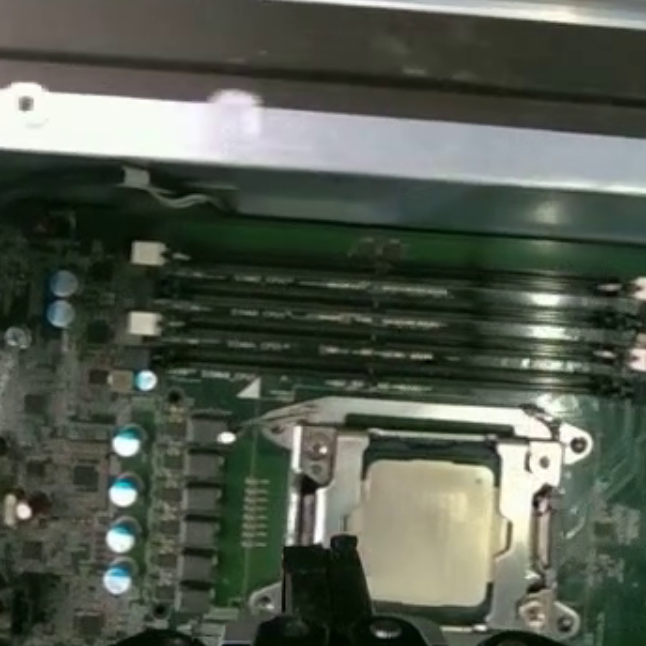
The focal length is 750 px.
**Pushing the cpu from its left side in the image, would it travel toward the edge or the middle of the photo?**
the edge

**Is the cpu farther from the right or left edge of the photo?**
left

